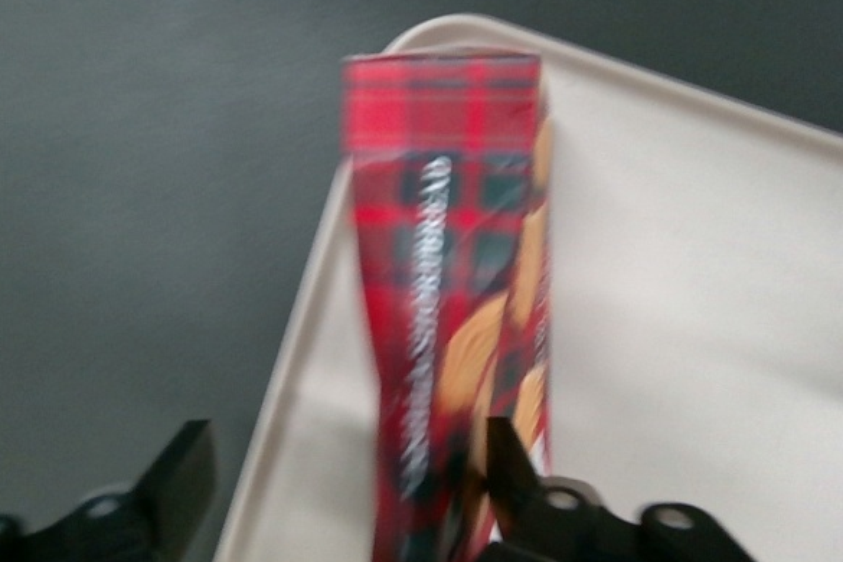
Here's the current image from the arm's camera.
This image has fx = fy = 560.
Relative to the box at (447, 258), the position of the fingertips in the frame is lower.
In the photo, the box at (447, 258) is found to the right of the gripper.
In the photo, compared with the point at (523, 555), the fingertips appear higher.
